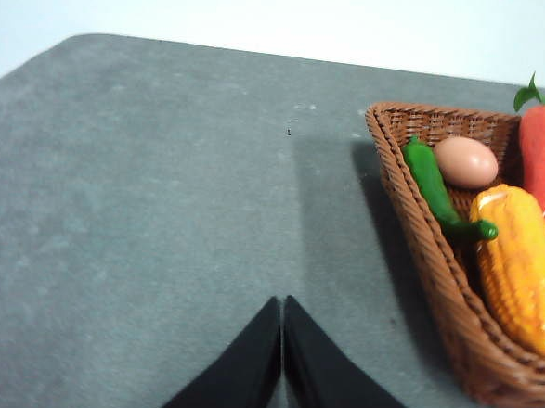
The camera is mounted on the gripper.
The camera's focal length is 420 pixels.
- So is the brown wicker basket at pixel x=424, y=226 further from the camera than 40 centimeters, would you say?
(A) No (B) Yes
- (A) No
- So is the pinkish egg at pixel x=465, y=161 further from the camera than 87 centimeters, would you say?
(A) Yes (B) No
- (B) No
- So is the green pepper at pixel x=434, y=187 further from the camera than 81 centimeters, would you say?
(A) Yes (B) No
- (B) No
